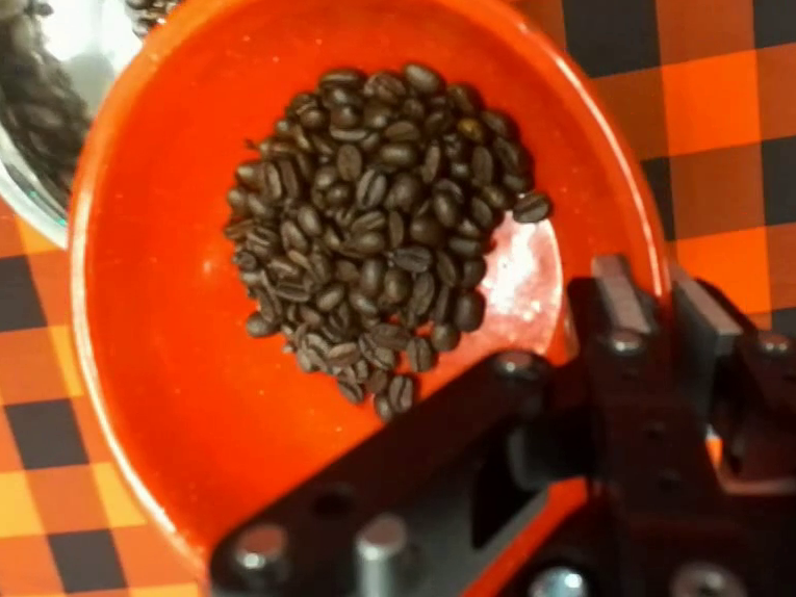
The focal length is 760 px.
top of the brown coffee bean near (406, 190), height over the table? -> 5.9 inches.
